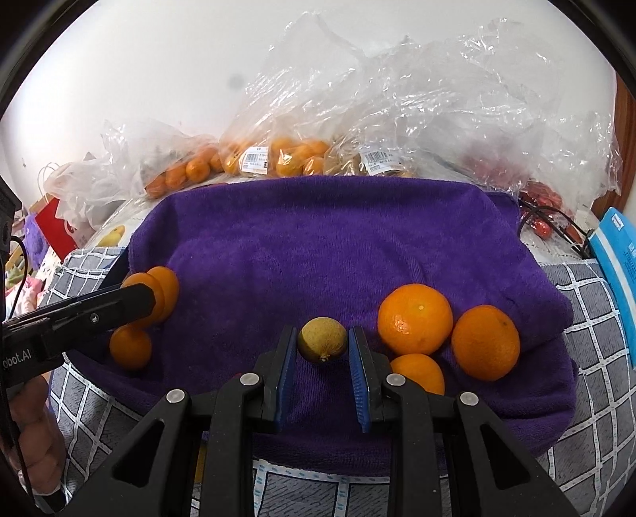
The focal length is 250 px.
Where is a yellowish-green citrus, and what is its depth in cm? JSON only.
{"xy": [322, 339], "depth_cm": 11.0}
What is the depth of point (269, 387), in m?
0.074
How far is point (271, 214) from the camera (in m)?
0.226
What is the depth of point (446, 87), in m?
0.158
